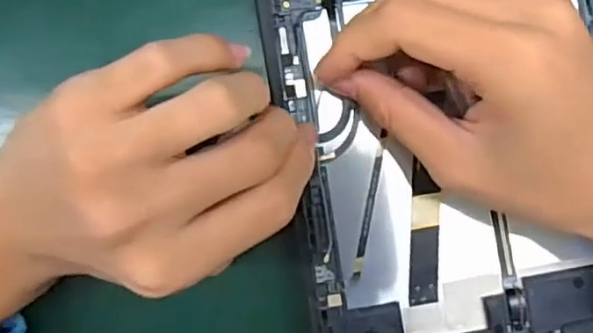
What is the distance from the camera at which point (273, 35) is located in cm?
27.6

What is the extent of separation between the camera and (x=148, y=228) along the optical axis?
8.18 inches

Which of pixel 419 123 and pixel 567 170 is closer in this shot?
pixel 567 170

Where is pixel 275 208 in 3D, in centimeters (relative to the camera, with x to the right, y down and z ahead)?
(-0.7, 1.5, 23.1)

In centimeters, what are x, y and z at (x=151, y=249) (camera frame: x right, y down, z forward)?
(-4.7, 2.7, 20.9)

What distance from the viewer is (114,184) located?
0.201 meters

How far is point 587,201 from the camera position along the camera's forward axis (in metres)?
0.223

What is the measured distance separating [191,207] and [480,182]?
0.357 feet

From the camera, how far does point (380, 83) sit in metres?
0.248

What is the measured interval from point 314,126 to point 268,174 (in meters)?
0.055

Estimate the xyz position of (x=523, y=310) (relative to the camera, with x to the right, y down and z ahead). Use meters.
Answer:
(0.104, 0.065, 0.277)

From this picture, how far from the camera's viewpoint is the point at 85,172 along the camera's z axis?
20.2 centimetres

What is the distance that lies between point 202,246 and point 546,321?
164 mm

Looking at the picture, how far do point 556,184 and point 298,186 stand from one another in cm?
9.8

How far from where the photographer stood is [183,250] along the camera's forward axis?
0.706ft

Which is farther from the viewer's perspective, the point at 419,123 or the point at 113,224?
the point at 419,123

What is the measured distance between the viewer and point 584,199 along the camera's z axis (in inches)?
8.78

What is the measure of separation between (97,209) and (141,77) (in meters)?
0.045

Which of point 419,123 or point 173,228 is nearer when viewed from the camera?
point 173,228

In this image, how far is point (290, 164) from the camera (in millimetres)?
238

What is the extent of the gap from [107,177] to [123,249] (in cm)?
2.5
